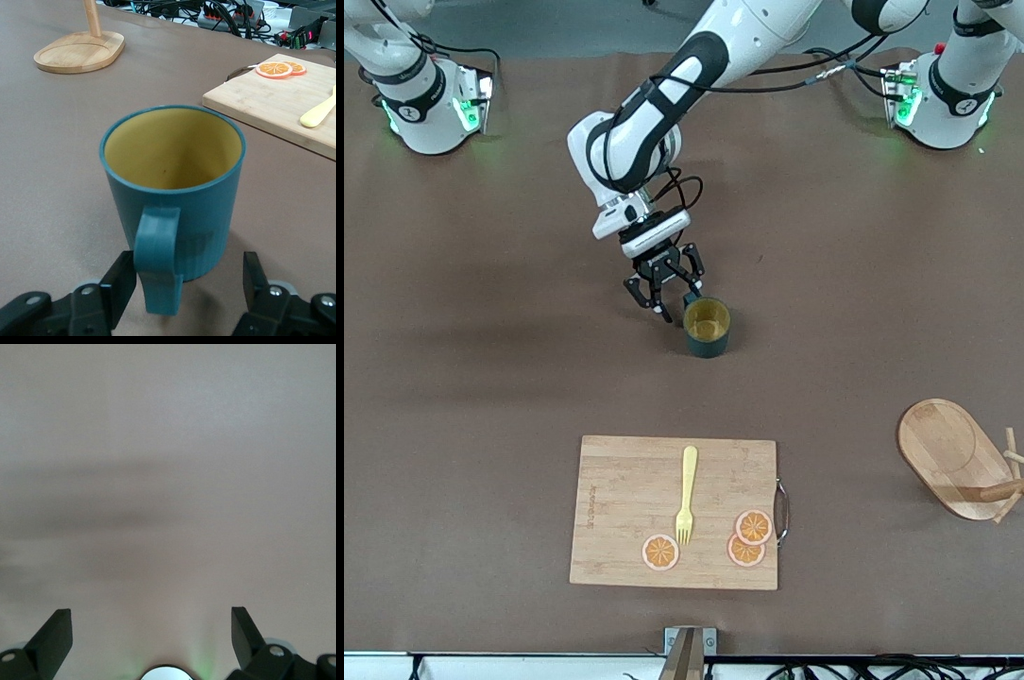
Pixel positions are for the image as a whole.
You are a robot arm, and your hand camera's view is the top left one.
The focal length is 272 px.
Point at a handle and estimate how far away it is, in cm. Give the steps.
Location: (157, 259)
Endpoints: (134, 262), (175, 260)
Span in pixels = sqrt((175 - 134)**2 + (262 - 260)**2) = 41 px
Actual span ~ 1.8 cm
Depth = focal length * actual span / span in pixels = 272 * 1.8 / 41 = 11.9 cm
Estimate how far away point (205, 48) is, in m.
0.57
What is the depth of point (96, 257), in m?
0.20
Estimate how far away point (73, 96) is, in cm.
38.8
